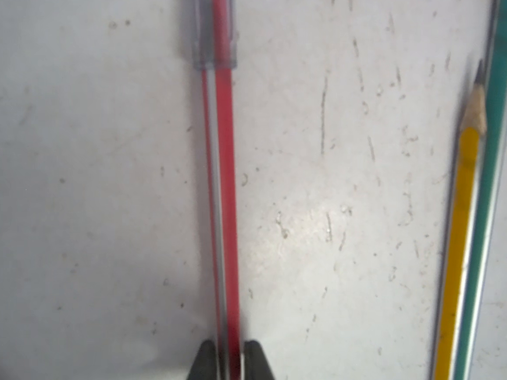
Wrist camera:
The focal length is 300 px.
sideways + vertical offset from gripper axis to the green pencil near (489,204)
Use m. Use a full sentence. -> The in-plane displacement from the gripper axis to the green pencil near (489,204) amounts to 0.087 m right and 0.038 m up.
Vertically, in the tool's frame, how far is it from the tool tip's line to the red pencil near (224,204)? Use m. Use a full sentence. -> In the end effector frame, the vertical misalignment between the approach axis and the red pencil near (224,204) is 0.047 m up.
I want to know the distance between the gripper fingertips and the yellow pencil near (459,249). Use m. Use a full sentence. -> From the end effector fingertips to the yellow pencil near (459,249) it is 0.087 m.
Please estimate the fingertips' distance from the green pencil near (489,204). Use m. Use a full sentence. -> Measured at the fingertips, my distance to the green pencil near (489,204) is 0.099 m.
